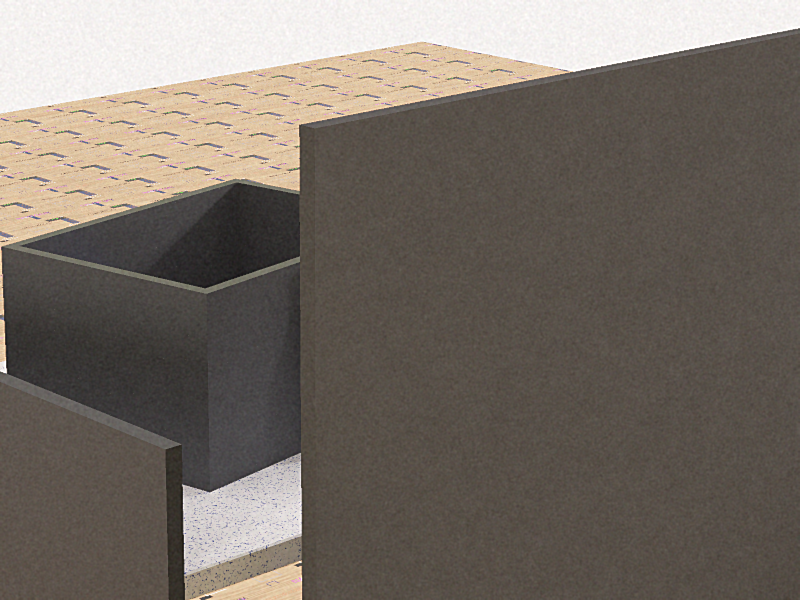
Q1. is pixel [202, 388] closer than 5 m to the camera
Return a boolean.
A1. true

Q2. Please tell me whether pixel [491, 360] or pixel [245, 264] is farther from the camera.
A2. pixel [245, 264]

Q3. Estimate how far from the lens pixel [221, 279] is. Give it in metres.
A3. 2.98 m

Q4. When you look at this picture and think about how far things are from the camera, which would you say is nearer, pixel [198, 262] or pixel [651, 563]?
A4. pixel [651, 563]

Q5. Where along the depth axis is pixel [128, 418], counting from the camera? Give it in metres.
A5. 2.62 m

Q6. Estimate, in the real 3D scene, the distance from pixel [221, 279] to pixel [245, 264]. Give it in metres.
A6. 0.04 m

Q7. Pixel [651, 563] from pixel [128, 418], distance? Give it in metres.
A7. 0.58 m

